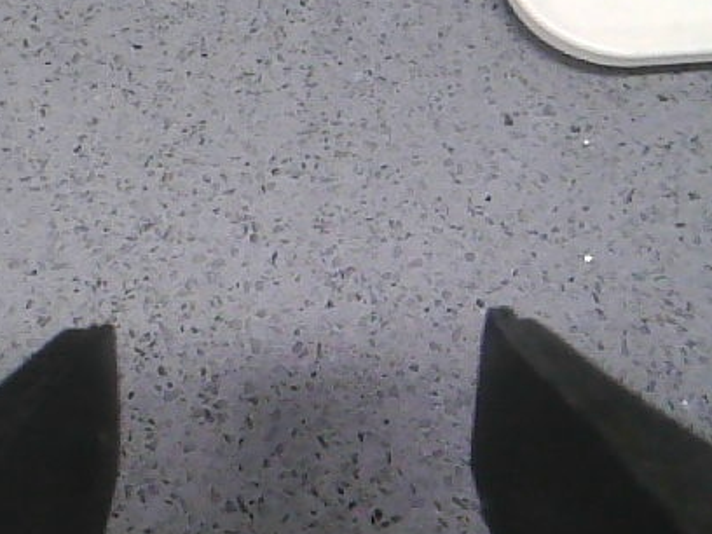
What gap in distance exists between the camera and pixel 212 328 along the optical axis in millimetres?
223

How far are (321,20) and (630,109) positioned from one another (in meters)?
0.098

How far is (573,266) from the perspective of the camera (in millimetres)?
242

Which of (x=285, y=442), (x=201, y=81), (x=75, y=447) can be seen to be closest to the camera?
(x=75, y=447)

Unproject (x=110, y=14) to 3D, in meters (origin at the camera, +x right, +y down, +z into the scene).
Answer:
(-0.076, -0.078, 0.255)

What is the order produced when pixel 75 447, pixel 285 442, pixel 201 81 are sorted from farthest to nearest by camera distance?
pixel 201 81 > pixel 285 442 > pixel 75 447

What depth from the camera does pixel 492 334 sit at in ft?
0.386

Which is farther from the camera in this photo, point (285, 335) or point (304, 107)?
point (304, 107)

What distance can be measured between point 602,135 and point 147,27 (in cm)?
14.2

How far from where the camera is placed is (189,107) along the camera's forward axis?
0.246 meters

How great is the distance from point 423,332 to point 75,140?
0.365 ft

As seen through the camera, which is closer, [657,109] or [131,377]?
[131,377]

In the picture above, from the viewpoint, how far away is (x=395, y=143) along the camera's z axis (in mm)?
250

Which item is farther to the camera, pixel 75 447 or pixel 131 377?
pixel 131 377

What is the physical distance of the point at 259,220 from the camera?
9.27 inches

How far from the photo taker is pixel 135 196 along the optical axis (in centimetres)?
23.4

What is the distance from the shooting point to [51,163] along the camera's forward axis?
23.5cm

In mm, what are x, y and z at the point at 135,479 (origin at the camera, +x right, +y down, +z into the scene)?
(-53, 50, 207)

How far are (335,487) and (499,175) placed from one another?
99mm

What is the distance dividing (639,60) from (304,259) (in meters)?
0.119

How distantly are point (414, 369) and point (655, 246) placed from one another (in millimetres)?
78

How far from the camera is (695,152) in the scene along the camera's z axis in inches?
10.24

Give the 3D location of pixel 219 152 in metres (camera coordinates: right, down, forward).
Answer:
(-0.039, -0.033, 0.242)
